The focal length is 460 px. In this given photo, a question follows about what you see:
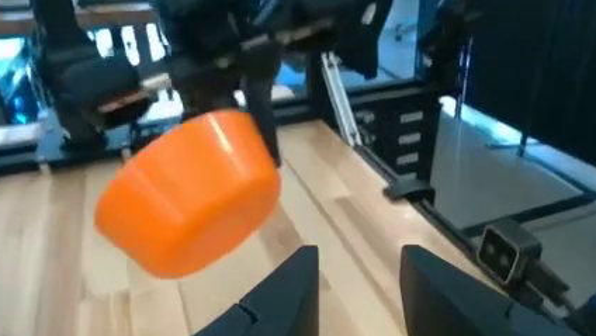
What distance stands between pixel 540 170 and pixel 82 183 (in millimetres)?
2266

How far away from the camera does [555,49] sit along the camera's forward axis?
7.239 feet

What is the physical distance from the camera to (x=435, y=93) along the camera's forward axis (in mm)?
819

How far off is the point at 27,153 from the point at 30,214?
15.5cm

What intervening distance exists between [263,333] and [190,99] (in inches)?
10.33

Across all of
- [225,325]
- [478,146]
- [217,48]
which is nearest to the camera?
[225,325]

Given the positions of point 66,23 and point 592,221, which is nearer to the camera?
point 66,23

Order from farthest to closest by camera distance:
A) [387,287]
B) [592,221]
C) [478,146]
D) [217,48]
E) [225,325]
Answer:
[478,146]
[592,221]
[387,287]
[217,48]
[225,325]

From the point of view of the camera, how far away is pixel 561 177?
221.4cm

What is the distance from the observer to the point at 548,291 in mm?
367

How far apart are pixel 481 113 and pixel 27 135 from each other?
260.8 cm

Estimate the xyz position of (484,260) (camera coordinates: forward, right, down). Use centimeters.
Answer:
(41.6, 17.5, 8.7)

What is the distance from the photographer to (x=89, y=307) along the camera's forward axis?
0.414m

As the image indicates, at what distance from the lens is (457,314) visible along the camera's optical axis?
2.77 inches

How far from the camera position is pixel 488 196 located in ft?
6.896

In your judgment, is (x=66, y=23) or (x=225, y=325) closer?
(x=225, y=325)

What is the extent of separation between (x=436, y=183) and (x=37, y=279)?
2.000 metres

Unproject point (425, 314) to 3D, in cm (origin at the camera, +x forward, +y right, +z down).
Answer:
(8.6, 2.5, 2.8)

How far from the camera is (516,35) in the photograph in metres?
2.398

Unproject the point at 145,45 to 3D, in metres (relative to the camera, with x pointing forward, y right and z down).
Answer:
(2.024, -0.657, -0.526)

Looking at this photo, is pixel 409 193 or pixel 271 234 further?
pixel 409 193

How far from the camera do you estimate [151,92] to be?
0.996 ft

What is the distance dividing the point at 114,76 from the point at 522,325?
0.899ft
